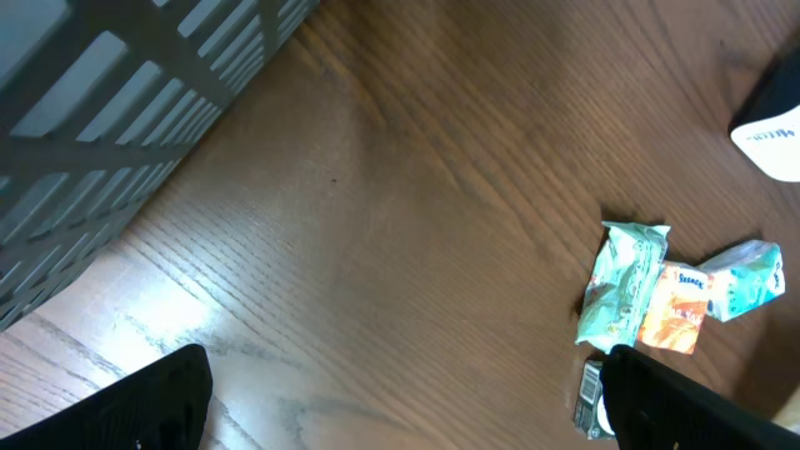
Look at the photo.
Q1. Can you estimate how long the orange packet seen at (679, 301) is in centimetres?
A1. My estimate is 7.4 cm.

Q2. Along whichever side is longest, how long is the teal packet seen at (629, 261) in centimetres?
A2. 10.9 cm or so.

Q3. From where this photo was taken, how far away is the orange packet seen at (679, 301) in centimetres?
A3. 34.9 cm or so.

Q4. Give me the range from the camera to the teal packet seen at (629, 261). In centimetres, please.
A4. 33.1 cm, roughly.

